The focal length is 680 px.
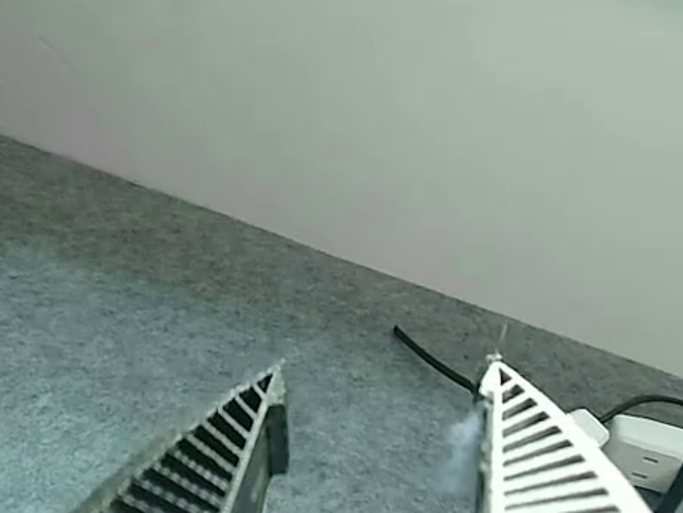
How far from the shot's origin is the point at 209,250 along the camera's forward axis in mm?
444

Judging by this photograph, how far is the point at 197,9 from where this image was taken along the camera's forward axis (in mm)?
432

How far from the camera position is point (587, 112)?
0.395 m

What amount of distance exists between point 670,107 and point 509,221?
10.9cm

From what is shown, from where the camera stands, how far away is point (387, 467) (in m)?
0.314

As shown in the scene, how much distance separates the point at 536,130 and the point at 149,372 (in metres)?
0.258

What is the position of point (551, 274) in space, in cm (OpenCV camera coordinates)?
(13.5, 1.2, 44.2)

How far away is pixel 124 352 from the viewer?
338mm

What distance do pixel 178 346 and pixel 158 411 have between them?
0.163 feet

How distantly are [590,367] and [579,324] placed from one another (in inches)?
1.24

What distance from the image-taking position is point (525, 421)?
112 millimetres

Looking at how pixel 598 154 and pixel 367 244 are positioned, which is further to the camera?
pixel 367 244

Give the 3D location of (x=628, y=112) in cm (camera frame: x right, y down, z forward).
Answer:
(16.1, -8.1, 38.9)

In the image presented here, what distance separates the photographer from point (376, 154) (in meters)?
0.440

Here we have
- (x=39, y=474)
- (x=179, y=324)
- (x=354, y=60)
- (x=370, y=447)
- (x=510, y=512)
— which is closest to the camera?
(x=510, y=512)

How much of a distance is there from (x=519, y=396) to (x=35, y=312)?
0.298m

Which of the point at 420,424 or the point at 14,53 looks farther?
the point at 14,53

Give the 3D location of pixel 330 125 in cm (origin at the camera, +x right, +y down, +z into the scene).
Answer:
(-0.7, -8.4, 44.0)

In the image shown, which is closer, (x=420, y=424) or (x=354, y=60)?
(x=420, y=424)

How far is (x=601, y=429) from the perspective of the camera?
13.06 inches

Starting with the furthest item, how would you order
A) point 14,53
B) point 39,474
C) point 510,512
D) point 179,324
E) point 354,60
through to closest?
point 14,53 > point 354,60 > point 179,324 > point 39,474 > point 510,512

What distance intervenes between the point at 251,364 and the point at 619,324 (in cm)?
24.4

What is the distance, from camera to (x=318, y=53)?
0.423m
